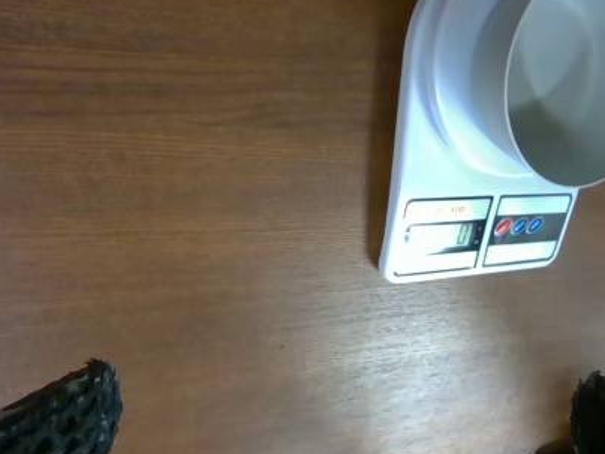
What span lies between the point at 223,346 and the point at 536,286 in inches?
10.03

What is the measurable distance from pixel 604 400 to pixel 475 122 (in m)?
0.21

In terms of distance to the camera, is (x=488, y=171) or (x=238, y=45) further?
(x=488, y=171)

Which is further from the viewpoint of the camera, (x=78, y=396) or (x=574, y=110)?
(x=574, y=110)

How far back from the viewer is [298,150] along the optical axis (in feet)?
0.95

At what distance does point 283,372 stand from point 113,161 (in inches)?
6.81

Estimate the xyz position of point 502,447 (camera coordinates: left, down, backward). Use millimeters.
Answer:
(-185, 204, -432)

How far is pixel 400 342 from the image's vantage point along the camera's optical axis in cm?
35.7

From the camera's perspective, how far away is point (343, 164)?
30.0 cm

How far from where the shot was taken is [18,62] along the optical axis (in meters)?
0.24

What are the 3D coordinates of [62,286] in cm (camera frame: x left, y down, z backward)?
(12.7, 3.2, -27.4)

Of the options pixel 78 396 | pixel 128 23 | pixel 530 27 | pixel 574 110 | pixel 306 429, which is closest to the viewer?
pixel 78 396

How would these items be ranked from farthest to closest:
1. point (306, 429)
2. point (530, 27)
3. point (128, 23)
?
point (306, 429), point (530, 27), point (128, 23)

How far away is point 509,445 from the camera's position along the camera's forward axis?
43.5 cm

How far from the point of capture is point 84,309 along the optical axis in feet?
0.92

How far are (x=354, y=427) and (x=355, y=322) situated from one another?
91 mm

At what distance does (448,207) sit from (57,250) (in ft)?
0.75

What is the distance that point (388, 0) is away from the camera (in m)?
0.28

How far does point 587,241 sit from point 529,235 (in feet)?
0.29

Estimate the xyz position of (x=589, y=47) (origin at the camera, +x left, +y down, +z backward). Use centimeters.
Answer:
(-17.4, -11.0, -27.7)

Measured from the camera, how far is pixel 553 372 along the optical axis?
42.4cm

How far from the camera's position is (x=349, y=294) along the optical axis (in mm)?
331

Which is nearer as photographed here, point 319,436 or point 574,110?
point 574,110
